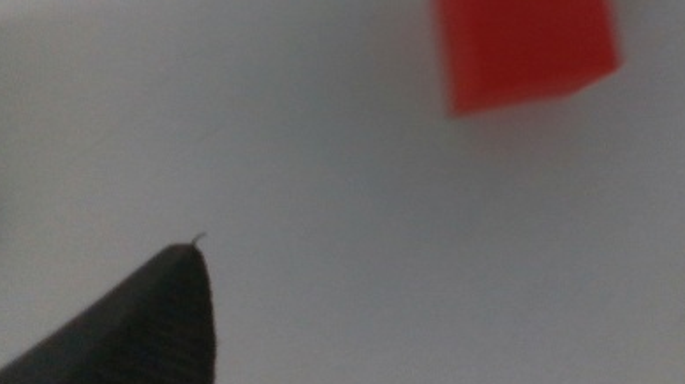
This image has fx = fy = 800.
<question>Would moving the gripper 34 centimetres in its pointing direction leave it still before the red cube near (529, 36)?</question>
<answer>Nope.</answer>
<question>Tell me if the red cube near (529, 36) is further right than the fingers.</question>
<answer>Yep.</answer>
